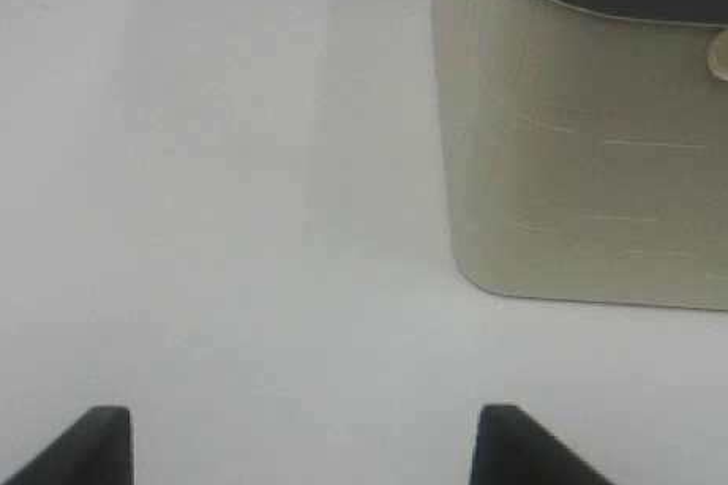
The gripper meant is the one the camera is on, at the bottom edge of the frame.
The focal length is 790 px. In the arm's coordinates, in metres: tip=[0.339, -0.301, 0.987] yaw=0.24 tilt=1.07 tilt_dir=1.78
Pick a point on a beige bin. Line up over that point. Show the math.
Beige bin: pixel (618, 142)
Spot straight below the gripper: below the image
Offset right in the image ≈ 0.150 m
Offset up in the image ≈ 0.208 m
Image right, in the arm's axes = (cos(yaw), sin(yaw)) = (cos(0.24), sin(0.24)) = (0.971, 0.238)
Image up, in the arm's axes = (-sin(yaw), cos(yaw)) = (-0.238, 0.971)
Move = offset right × image right + offset up × image up = 0.150 × (0.971, 0.238) + 0.208 × (-0.238, 0.971) = (0.096, 0.238) m
Goal = tip + move = (0.339, -0.301) + (0.096, 0.238) = (0.435, -0.063) m
Distance to move = √(0.096² + 0.238²) = 0.257 m
Already lined up (within 0.02 m)? 0.257 ≥ 0.02, so no
